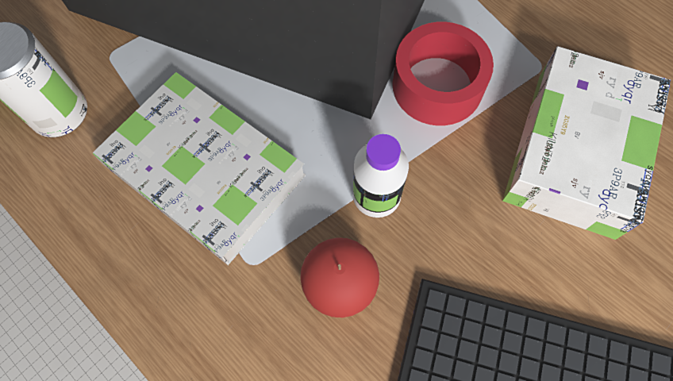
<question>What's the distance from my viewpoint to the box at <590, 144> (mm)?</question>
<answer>539</answer>
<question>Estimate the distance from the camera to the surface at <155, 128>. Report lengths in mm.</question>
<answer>582</answer>
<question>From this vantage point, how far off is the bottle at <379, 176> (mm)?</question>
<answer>493</answer>
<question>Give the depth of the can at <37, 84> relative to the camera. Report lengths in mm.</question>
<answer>535</answer>
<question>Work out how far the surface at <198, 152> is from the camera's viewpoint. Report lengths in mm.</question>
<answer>571</answer>
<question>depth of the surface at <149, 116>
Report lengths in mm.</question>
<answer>588</answer>
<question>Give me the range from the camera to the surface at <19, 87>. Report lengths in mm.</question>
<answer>523</answer>
